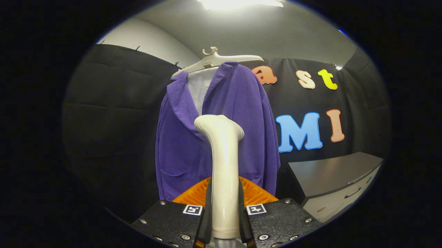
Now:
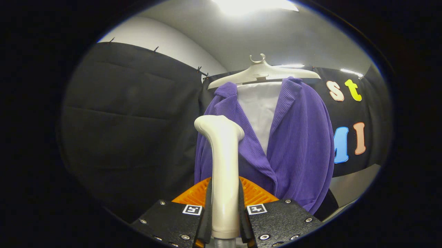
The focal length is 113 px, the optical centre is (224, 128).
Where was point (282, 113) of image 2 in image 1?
[212, 87]
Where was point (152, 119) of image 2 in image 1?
[131, 110]
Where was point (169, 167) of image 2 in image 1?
[146, 153]
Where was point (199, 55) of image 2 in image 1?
[178, 51]
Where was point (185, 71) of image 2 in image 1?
[163, 66]
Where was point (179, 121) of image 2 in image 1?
[155, 111]
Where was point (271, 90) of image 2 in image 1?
[211, 73]
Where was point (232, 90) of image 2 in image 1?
[183, 76]
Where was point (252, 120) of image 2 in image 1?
[194, 98]
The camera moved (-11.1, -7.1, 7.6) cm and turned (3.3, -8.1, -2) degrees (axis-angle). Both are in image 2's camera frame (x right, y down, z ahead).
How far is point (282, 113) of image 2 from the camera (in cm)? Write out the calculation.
Same point in image 1: (212, 87)
Lens distortion: too large to triangulate
Depth by eye ≈ 21.5 cm
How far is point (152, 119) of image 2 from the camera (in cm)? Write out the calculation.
Same point in image 1: (131, 110)
Lens distortion: too large to triangulate
Depth by eye ≈ 64.5 cm
